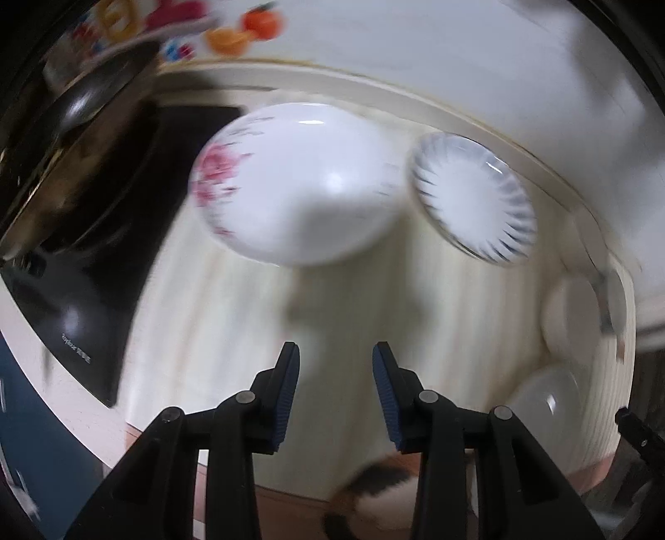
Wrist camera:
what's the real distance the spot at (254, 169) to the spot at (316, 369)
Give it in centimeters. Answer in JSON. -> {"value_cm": 21.3}
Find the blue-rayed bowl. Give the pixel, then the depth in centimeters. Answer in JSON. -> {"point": [474, 200], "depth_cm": 28.7}
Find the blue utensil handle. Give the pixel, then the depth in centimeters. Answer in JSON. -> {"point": null, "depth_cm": null}
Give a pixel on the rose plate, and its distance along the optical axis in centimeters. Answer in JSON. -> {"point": [291, 183], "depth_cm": 25.4}
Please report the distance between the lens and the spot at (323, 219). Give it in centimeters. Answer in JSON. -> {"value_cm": 24.8}
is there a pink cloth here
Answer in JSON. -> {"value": false}
